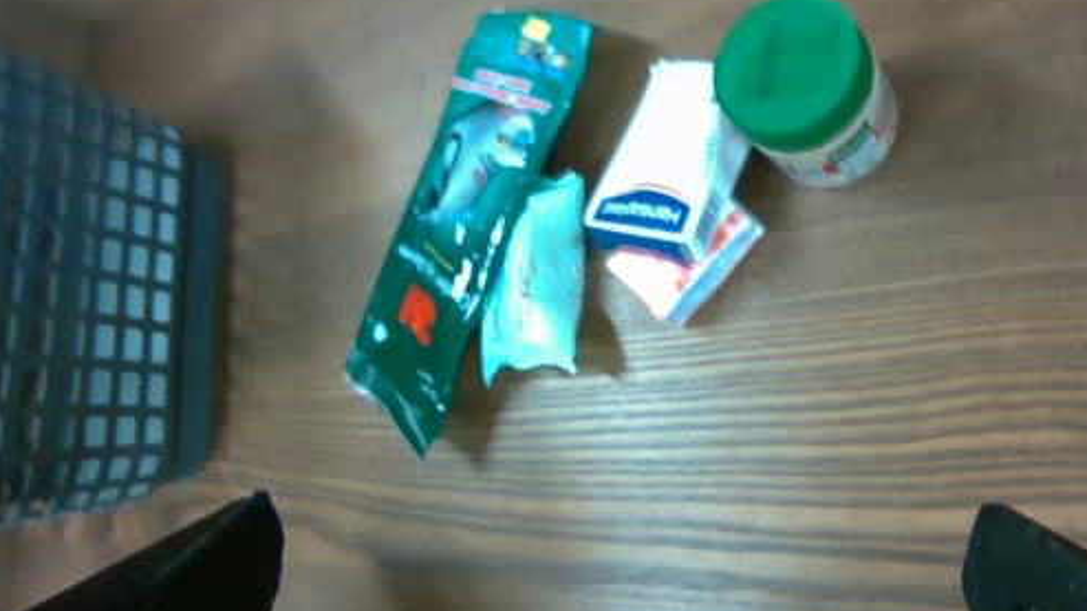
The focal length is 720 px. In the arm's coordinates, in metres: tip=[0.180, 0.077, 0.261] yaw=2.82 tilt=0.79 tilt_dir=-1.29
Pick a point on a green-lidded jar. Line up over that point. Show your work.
Green-lidded jar: pixel (808, 100)
Spot straight below the gripper: (921, 453)
Offset right in the picture ~ -0.022 m
Offset up in the picture ~ 0.146 m
Picture right, in the arm's axes = (cos(yaw), sin(yaw)) = (cos(2.82), sin(2.82)) = (-0.949, 0.316)
Picture up, in the arm's axes = (-sin(yaw), cos(yaw)) = (-0.316, -0.949)
Move = offset right * picture right + offset up * picture up = -0.022 * (-0.949, 0.316) + 0.146 * (-0.316, -0.949) = (-0.025, -0.146) m
New position = tip + move = (0.180, 0.077) + (-0.025, -0.146) = (0.155, -0.069) m
Length of the move = sqrt((-0.025)**2 + (-0.146)**2) = 0.148 m
Lined up before the move (within 0.02 m)? 0.148 >= 0.02, so no
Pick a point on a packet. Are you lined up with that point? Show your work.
Packet: pixel (519, 78)
Spot straight below the gripper: (921, 453)
Offset right in the picture ~ -0.219 m
Offset up in the picture ~ 0.228 m
Picture right, in the arm's axes = (cos(yaw), sin(yaw)) = (cos(2.82), sin(2.82)) = (-0.949, 0.316)
Picture up, in the arm's axes = (-sin(yaw), cos(yaw)) = (-0.316, -0.949)
Move = offset right * picture right + offset up * picture up = -0.219 * (-0.949, 0.316) + 0.228 * (-0.316, -0.949) = (0.136, -0.286) m
New position = tip + move = (0.180, 0.077) + (0.136, -0.286) = (0.316, -0.209) m
Length of the move = sqrt(0.136**2 + (-0.286)**2) = 0.317 m
Lined up (within 0.02 m)? 0.317 >= 0.02, so no
